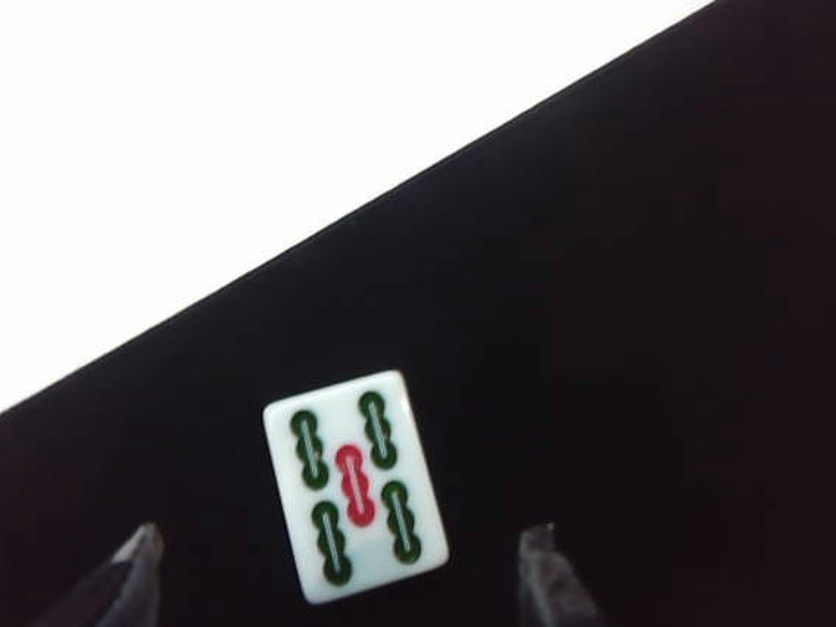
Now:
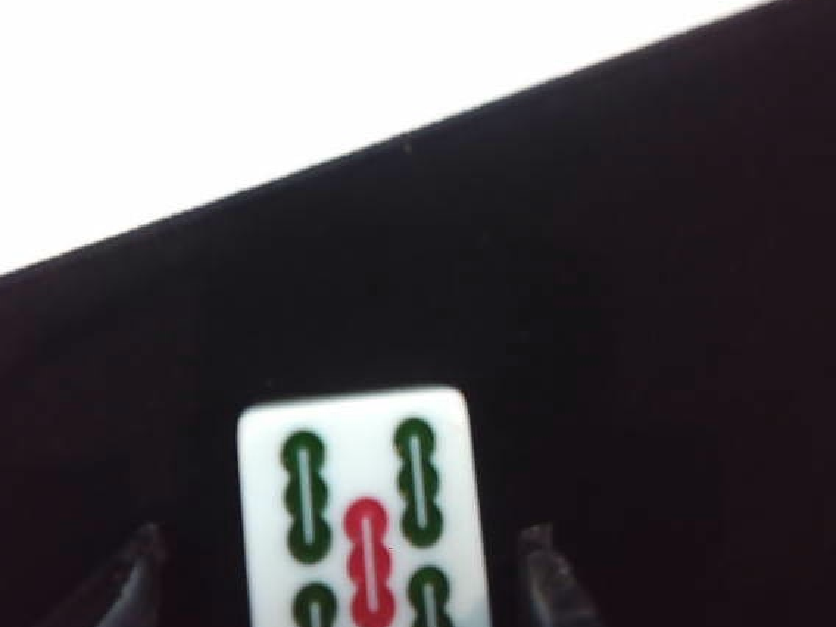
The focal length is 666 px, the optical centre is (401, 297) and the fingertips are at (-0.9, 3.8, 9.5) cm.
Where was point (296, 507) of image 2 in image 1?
[304, 456]
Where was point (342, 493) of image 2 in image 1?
[331, 444]
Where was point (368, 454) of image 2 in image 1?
[344, 418]
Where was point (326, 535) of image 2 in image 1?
[325, 471]
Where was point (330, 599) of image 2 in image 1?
[333, 509]
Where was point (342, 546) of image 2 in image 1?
[336, 476]
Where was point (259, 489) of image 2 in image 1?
[281, 449]
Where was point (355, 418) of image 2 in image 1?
[332, 398]
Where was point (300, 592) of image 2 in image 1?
[315, 507]
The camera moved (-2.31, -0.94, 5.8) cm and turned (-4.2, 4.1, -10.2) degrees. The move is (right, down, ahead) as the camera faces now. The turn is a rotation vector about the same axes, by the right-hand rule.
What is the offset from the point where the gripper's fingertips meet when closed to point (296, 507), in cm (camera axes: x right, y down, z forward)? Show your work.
Same point in image 1: (304, 456)
Lens distortion: small
Without the rotation = (304, 456) rotated by (4.2, -4.1, 10.2) degrees = (234, 384)
Shift in y = 384 − 507 = -123 px
Pixels from centre = 384 − 297 = 87 px
Depth = (focal length × move down − pixels from centre × move ahead) / shift = (666 × (-0.94) − 87 × 5.8) / (-123) = (-626.04 − 504.6) / (-123) = -1130.64 / (-123) = 9.2 cm
Right of the camera = (x − centre x) × depth / focal length = (296 − 401) × 9.2 / 666 = -1.5 cm
Down from the camera = (y − centre y) × depth / focal length = (507 − 297) × 9.2 / 666 = 2.9 cm
From the fingertips = (right, down, depth) − fingertips = (-1.5, 2.9, 9.2) − (-0.9, 3.8, 9.5) = (-0.6, -0.9, -0.3) cm
Between the fingers? yes
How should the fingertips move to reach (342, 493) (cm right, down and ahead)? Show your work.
Same point in image 1: (331, 444)
Lens distortion: small
Without the rotation = (331, 444) rotated by (4.2, -4.1, 10.2) degrees = (263, 376)
Shift in y = 376 − 493 = -117 px
Pixels from centre = 376 − 297 = 79 px
Depth = (focal length × move down − pixels from centre × move ahead) / shift = (666 × (-0.94) − 79 × 5.8) / (-117) = (-626.04 − 458.2) / (-117) = -1084.24 / (-117) = 9.3 cm
Right of the camera = (x − centre x) × depth / focal length = (342 − 401) × 9.3 / 666 = -0.8 cm
Down from the camera = (y − centre y) × depth / focal length = (493 − 297) × 9.3 / 666 = 2.7 cm
From the fingertips = (right, down, depth) − fingertips = (-0.8, 2.7, 9.3) − (-0.9, 3.8, 9.5) = (0.1, -1.1, -0.2) cm
Between the fingers? maybe
